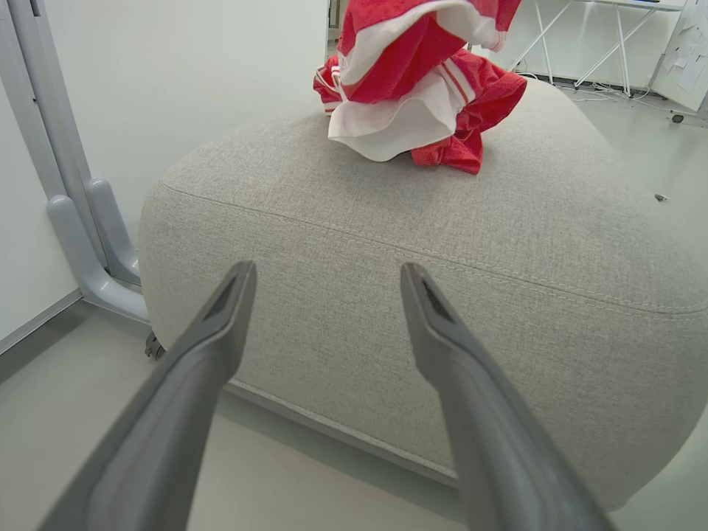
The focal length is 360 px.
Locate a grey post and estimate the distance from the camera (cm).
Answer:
(77, 194), 50.9 cm

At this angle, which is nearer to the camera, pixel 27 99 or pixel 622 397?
pixel 622 397

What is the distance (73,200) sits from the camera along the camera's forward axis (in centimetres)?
50.7

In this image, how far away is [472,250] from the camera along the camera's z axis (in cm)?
28.7

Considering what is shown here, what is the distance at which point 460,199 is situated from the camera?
1.041ft

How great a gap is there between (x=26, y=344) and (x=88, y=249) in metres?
0.195

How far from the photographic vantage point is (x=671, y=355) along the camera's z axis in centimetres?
26.7

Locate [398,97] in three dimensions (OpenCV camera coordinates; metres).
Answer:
(0.038, -0.141, 0.304)

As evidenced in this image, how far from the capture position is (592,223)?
308mm

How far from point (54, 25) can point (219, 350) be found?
60.4 cm

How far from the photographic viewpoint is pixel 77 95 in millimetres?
471

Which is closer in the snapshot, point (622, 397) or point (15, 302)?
point (622, 397)

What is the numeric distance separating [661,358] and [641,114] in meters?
2.830

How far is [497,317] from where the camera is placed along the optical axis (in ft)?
0.906

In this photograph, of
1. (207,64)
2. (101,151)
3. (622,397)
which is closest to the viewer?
(622,397)

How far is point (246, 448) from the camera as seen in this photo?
1.524 feet

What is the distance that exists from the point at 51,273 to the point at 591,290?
0.672 meters

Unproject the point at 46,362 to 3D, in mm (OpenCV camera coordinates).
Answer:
(-483, 155, 516)
